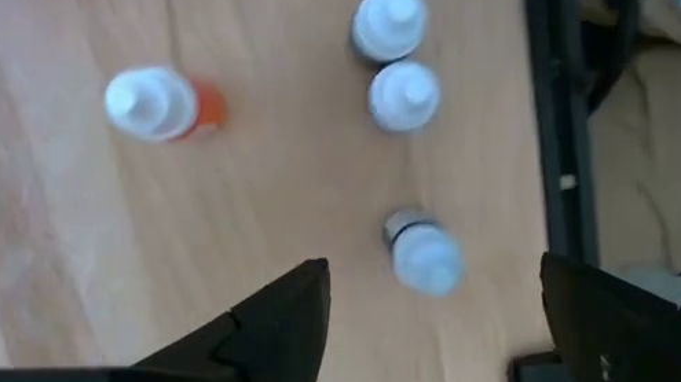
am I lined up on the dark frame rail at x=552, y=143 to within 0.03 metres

no

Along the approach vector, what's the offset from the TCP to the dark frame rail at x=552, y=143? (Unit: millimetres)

56 millimetres

